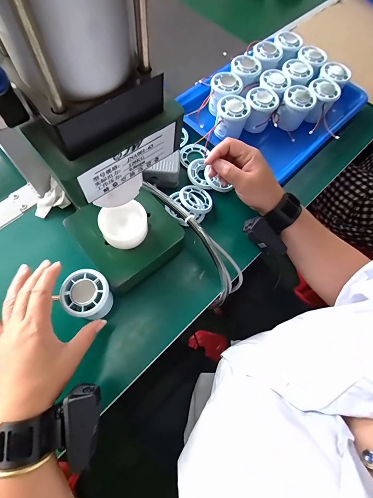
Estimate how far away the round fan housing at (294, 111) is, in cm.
47.8
